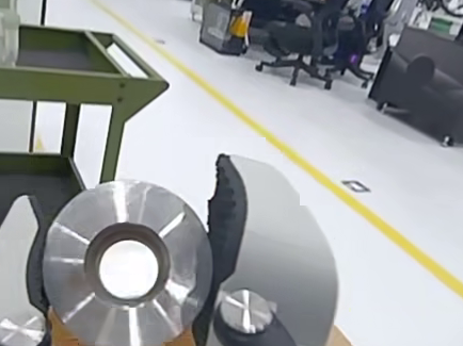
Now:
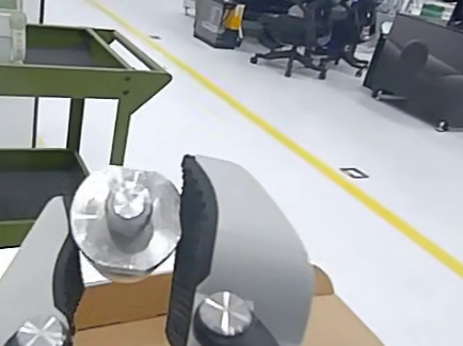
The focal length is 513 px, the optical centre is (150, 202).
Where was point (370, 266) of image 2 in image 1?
[369, 283]
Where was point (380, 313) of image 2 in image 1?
[377, 332]
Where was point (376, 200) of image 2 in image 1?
[376, 215]
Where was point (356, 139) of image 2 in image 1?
[359, 152]
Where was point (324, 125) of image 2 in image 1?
[327, 136]
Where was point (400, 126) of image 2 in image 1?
[404, 140]
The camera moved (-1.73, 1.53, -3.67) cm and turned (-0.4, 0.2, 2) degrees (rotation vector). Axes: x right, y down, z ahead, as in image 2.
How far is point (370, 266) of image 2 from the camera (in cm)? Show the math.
Match in image 1: (369, 283)
Lens distortion: small
Corrected for the turn = (369, 283) rotated by (0.4, -0.2, -2) degrees = (369, 272)
Shift in y = 272 - 266 = 6 px, too small to triangulate
Depth by eye ~ 183.2 cm
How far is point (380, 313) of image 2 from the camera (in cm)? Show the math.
Match in image 1: (377, 332)
Lens distortion: too large to triangulate
Depth by eye ~ 160.9 cm
